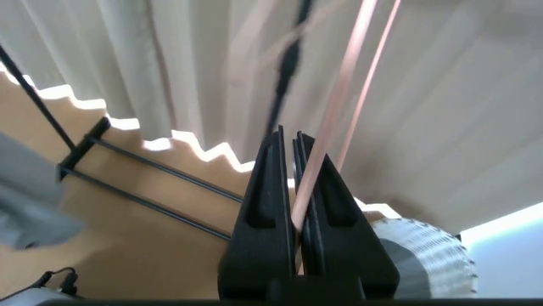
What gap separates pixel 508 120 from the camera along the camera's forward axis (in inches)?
27.05

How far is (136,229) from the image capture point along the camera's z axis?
3.270 feet

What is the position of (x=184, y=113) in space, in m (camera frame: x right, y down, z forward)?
(-0.313, -0.148, 1.007)

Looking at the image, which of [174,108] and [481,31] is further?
[174,108]

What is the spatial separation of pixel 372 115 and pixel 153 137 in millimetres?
856

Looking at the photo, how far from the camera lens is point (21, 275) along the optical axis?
874mm

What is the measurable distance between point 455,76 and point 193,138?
91.6 centimetres

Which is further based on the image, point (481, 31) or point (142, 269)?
point (142, 269)

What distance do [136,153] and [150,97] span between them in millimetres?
306

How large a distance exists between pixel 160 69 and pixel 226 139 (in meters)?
0.391

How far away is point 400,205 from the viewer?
1159 mm

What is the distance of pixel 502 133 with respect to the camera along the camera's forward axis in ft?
2.360

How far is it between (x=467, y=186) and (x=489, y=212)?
0.196 meters

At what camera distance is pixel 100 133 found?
45.03 inches

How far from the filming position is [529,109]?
25.56 inches

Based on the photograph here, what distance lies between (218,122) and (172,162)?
11.13 inches

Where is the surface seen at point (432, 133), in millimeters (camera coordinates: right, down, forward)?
(478, -61, 803)

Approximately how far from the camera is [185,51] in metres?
0.749

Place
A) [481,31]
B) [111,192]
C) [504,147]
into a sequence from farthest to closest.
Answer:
1. [111,192]
2. [504,147]
3. [481,31]

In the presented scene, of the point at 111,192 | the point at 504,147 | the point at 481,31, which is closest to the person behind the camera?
the point at 481,31

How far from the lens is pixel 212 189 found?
1108 millimetres

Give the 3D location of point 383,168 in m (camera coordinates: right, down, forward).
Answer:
(0.414, 0.054, 1.004)
